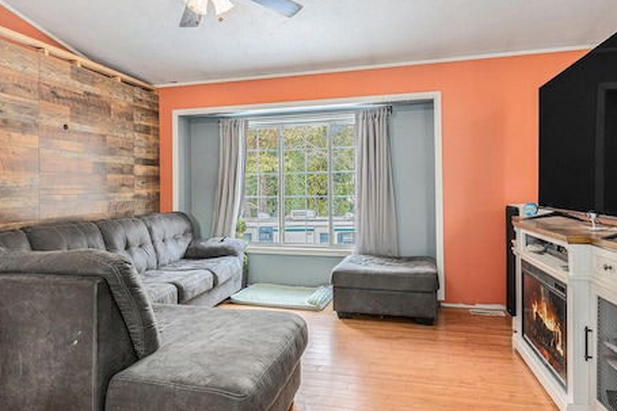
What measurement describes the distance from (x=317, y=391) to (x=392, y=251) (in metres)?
2.20

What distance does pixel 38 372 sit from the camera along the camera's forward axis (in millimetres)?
1551

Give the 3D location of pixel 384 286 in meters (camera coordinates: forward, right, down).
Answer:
(3.68, 0.66, 0.71)

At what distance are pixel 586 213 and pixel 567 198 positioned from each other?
0.94ft

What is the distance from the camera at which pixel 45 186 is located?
3.31 m

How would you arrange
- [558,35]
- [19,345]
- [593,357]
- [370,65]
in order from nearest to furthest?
[19,345] → [593,357] → [558,35] → [370,65]

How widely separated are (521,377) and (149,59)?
428 cm

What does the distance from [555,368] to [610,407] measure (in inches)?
16.4

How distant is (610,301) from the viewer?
1941 mm

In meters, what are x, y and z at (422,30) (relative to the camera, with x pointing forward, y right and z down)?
(3.55, 0.99, -1.54)

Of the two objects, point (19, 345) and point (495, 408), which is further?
point (495, 408)

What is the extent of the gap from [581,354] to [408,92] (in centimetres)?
282

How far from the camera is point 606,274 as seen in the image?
1.95 m

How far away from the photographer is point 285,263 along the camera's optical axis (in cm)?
494

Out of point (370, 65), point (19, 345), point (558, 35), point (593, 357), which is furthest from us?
point (370, 65)

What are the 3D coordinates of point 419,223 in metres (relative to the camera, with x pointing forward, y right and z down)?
(4.47, 1.19, 0.18)

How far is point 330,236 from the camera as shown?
4862 mm

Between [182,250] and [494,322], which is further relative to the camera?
[182,250]

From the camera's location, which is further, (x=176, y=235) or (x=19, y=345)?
(x=176, y=235)

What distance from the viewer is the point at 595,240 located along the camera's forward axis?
2036 millimetres

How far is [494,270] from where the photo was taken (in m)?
4.08

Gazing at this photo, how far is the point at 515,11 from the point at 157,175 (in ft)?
13.4

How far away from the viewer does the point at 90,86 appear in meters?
3.77
